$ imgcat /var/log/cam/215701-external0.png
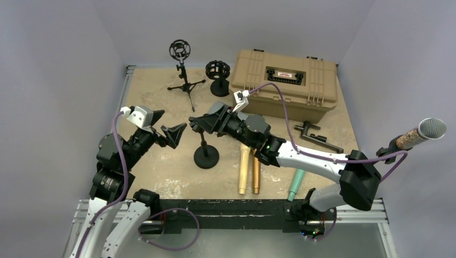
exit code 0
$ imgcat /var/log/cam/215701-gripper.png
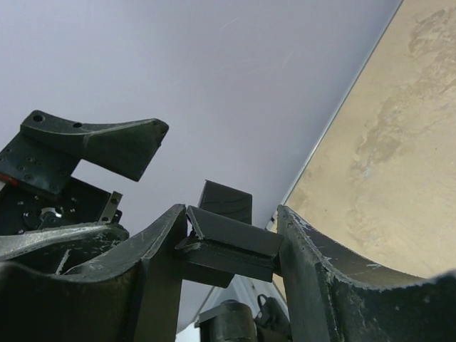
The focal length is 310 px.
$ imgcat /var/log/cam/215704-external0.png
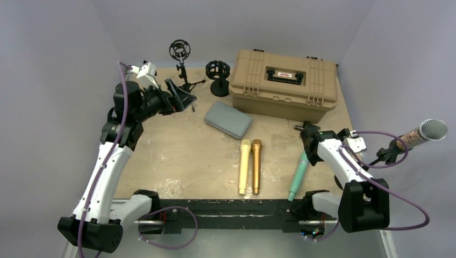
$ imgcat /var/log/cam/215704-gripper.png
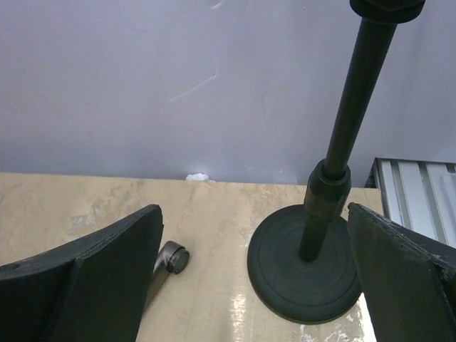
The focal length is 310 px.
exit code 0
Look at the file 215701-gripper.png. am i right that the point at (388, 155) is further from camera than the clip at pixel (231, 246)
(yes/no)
yes
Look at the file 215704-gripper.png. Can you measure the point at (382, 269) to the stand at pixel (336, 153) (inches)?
approx. 2.5 inches
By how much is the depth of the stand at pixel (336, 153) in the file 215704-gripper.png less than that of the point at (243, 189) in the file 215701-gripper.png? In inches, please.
21.1 inches
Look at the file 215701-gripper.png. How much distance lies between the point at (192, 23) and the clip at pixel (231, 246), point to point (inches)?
approx. 21.3 inches
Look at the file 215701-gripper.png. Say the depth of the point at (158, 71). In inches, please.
approx. 22.7 inches
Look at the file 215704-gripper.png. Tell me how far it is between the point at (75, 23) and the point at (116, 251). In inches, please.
approx. 8.6 inches
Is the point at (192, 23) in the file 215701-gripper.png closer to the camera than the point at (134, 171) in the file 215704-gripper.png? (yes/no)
no
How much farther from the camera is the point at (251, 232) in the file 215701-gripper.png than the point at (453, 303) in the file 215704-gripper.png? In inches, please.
2.2 inches
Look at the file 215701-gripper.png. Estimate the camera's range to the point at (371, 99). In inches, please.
approx. 21.3 inches
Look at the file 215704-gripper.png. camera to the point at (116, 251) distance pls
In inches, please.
approx. 4.1 inches
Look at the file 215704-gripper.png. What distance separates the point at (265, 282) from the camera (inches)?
approx. 10.5 inches
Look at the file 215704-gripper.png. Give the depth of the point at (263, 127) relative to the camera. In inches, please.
approx. 12.3 inches
